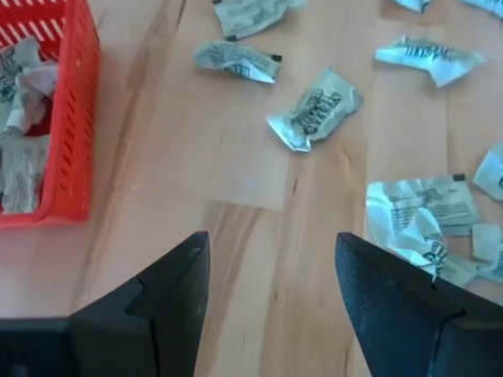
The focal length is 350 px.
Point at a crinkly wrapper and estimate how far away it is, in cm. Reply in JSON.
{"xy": [417, 53], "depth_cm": 20.6}
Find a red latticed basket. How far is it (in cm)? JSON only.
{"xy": [10, 14], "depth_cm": 21.0}
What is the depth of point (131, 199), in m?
0.196
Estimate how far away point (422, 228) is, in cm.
17.2
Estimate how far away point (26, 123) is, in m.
0.183
